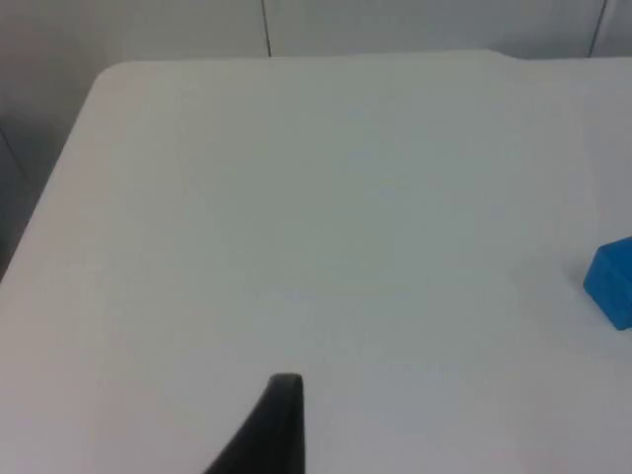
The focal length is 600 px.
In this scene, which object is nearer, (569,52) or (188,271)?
(188,271)

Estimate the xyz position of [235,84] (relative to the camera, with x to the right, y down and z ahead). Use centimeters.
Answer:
(-10.1, -19.5, 72.7)

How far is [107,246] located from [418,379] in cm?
30.4

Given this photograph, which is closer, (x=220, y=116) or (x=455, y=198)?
(x=455, y=198)

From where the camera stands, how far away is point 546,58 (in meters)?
0.76

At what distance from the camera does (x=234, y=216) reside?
0.58 m

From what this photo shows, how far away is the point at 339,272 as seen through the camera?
1.722ft

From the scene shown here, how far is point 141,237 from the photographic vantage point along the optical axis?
1.847ft

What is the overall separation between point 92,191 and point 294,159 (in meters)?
0.20

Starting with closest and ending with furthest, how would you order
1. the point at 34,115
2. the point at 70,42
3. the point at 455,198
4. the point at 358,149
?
1. the point at 455,198
2. the point at 358,149
3. the point at 70,42
4. the point at 34,115

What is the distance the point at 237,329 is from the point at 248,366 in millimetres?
37

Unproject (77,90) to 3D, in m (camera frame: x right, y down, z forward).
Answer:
(-0.316, -0.206, 0.798)

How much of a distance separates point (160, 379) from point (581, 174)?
0.43m

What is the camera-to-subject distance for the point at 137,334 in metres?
0.49

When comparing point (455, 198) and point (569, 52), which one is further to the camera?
point (569, 52)

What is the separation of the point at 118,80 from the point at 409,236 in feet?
1.39

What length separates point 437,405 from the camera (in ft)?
1.44

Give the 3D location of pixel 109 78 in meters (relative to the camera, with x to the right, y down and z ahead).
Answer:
(-0.257, -0.207, 0.745)

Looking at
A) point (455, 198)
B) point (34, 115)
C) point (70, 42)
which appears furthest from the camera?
point (34, 115)

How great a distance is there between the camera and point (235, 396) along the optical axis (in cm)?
44.9

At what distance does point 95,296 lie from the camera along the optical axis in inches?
20.37

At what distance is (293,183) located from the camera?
1.983 ft

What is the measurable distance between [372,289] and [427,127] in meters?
0.23
